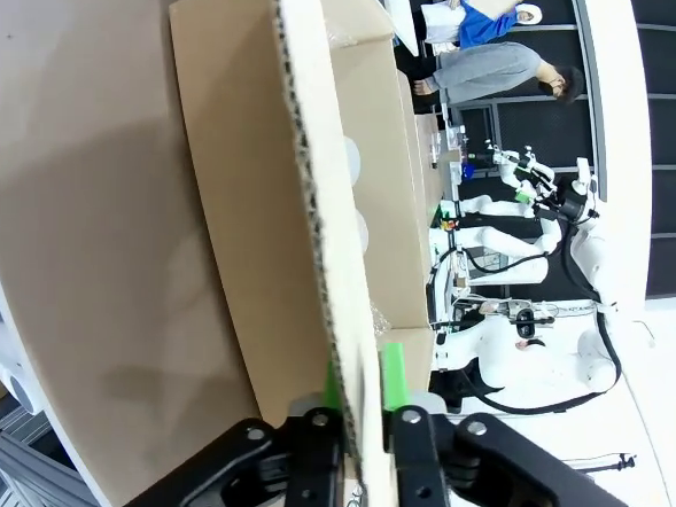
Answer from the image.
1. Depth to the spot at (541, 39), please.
Roughly 3841 millimeters.
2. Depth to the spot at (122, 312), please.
Roughly 193 millimeters.
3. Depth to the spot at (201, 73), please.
Roughly 208 millimeters.
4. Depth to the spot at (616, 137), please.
Roughly 3814 millimeters.
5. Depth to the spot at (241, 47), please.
Roughly 192 millimeters.
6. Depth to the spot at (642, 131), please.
Roughly 3690 millimeters.
